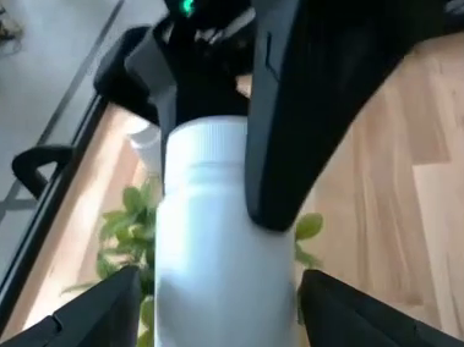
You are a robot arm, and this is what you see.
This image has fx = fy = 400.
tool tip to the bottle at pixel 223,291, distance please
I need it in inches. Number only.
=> 0.4
